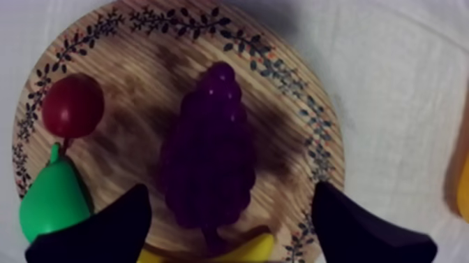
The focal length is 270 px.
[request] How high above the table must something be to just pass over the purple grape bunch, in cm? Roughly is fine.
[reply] Its top is 5 cm up.
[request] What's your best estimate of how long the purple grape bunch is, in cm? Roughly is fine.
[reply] close to 12 cm
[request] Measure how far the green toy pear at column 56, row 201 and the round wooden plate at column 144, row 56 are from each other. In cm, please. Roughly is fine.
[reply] I get 13 cm.
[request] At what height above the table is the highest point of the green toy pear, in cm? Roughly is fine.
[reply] It reaches 6 cm.
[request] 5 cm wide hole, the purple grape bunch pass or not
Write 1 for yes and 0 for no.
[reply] 0
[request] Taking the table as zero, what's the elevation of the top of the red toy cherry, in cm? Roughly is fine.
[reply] Its top is 4 cm up.
